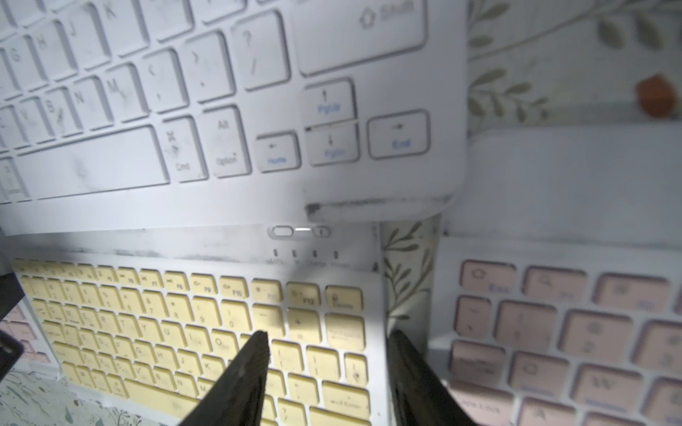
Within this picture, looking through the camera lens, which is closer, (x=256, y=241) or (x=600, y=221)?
(x=600, y=221)

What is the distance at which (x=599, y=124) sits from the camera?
58mm

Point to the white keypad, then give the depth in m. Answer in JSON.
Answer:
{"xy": [221, 92], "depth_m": 0.074}

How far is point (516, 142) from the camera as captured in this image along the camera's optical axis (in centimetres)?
6.3

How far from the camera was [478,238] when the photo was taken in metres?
0.070

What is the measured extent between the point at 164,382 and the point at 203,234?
10.5 cm

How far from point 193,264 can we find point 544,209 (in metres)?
0.132

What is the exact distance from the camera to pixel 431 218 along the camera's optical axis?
7.4 centimetres

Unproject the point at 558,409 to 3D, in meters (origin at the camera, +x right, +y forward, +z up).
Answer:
(0.073, 0.076, -0.060)

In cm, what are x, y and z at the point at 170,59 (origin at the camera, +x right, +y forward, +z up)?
(-5.1, 7.6, 4.4)

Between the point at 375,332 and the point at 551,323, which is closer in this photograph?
the point at 551,323

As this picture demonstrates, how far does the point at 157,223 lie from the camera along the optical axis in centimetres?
9.5

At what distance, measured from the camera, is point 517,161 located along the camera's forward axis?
6.4 cm

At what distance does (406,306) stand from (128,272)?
0.139 m

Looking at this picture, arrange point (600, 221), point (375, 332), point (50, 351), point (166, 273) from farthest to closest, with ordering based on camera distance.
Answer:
point (50, 351)
point (166, 273)
point (375, 332)
point (600, 221)

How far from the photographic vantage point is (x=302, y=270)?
9.3 cm

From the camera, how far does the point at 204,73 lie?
74mm

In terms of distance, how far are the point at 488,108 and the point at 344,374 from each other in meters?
0.104
